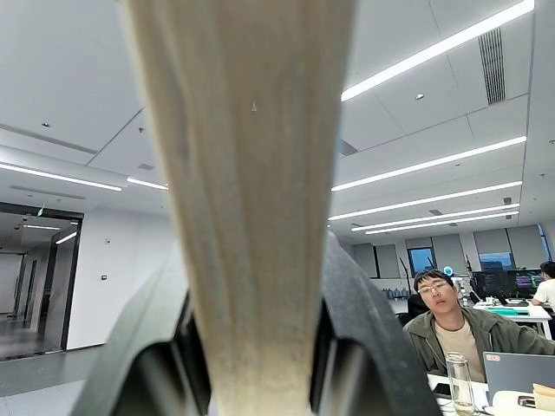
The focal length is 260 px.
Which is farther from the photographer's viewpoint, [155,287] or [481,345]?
[481,345]

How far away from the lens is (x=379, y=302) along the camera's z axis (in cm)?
5.9

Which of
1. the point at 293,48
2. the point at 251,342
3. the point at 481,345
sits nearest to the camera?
the point at 293,48

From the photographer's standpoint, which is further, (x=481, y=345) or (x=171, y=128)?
(x=481, y=345)

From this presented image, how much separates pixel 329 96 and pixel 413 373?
1.99 inches

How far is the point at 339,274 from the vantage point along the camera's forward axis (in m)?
0.07

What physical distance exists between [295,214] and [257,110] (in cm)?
2.0

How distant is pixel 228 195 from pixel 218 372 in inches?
1.84

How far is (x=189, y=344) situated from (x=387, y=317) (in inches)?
1.69

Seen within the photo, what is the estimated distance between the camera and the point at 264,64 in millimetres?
41

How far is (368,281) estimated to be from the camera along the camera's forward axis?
0.212 ft

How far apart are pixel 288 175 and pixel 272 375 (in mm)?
51

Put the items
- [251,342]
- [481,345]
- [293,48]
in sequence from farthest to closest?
[481,345] → [251,342] → [293,48]

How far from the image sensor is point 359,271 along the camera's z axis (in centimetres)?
6.7

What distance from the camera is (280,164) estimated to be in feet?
0.15

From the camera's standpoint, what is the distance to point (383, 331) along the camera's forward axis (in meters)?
0.05

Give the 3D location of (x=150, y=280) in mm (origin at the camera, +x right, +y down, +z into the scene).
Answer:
(-31, 16, 66)

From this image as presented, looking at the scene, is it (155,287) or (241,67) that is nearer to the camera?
(241,67)

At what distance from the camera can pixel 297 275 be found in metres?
0.06

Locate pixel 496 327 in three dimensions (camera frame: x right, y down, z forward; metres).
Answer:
(0.972, 0.483, 1.143)

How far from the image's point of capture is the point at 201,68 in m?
0.04

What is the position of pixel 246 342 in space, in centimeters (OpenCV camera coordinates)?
(-0.6, 3.0, 6.1)
